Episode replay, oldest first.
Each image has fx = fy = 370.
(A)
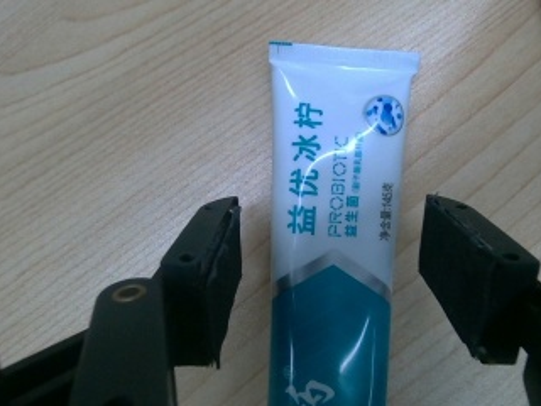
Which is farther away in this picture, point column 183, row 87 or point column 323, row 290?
point column 183, row 87
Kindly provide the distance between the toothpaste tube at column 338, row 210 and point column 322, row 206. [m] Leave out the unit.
0.005
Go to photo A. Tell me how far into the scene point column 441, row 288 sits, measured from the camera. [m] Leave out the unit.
0.085
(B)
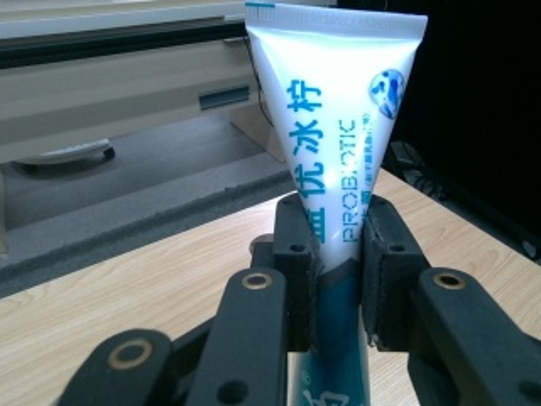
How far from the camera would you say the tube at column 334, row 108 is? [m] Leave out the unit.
0.080
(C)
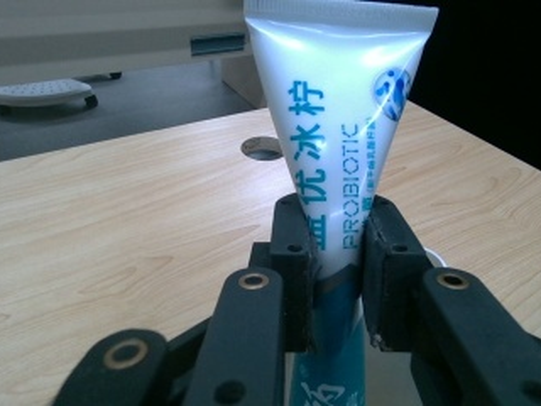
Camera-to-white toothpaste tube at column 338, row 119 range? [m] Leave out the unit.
0.079
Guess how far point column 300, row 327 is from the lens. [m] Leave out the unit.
0.076
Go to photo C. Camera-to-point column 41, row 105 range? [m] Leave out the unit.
1.648
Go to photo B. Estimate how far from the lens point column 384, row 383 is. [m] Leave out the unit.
0.309
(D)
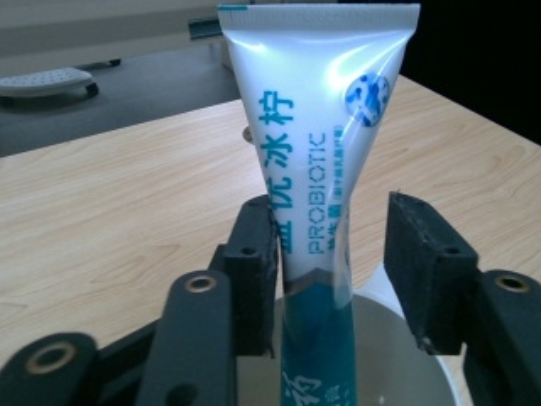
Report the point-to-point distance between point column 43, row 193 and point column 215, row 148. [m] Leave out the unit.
0.154
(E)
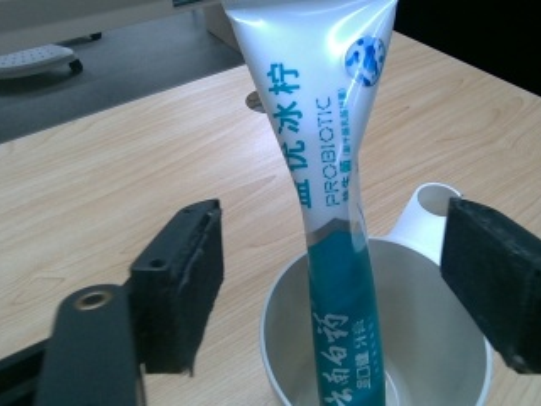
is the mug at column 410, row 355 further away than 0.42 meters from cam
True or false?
false
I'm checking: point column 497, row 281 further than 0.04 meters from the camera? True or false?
true
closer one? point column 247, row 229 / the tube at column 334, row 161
tube at column 334, row 161
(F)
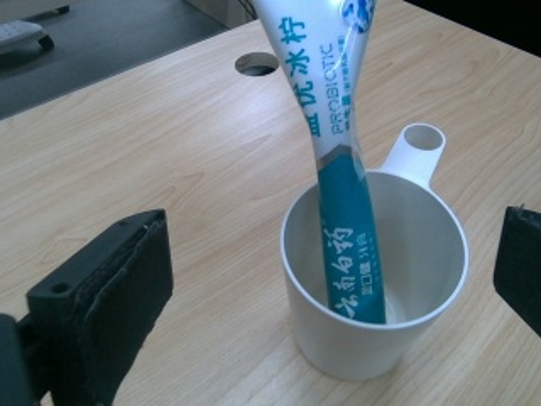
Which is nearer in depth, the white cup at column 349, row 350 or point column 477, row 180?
white cup at column 349, row 350
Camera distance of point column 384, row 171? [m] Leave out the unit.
0.168
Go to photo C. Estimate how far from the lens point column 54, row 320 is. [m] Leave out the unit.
0.230
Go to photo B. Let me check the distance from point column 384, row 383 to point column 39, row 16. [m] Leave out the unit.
1.072
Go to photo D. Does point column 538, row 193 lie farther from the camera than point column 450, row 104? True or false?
false
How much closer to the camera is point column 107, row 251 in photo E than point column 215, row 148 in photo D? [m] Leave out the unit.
0.104
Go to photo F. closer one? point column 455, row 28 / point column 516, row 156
point column 516, row 156
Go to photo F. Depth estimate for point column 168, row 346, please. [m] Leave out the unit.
0.223
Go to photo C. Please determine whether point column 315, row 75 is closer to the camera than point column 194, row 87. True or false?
true
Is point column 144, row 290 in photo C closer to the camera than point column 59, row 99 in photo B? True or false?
true
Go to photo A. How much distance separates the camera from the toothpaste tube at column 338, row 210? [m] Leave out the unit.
0.103
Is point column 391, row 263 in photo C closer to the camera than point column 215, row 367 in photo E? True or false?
true
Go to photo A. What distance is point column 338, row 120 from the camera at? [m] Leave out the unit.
0.105
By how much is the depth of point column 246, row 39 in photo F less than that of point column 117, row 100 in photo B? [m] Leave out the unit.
0.851
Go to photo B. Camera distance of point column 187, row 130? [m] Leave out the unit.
2.110
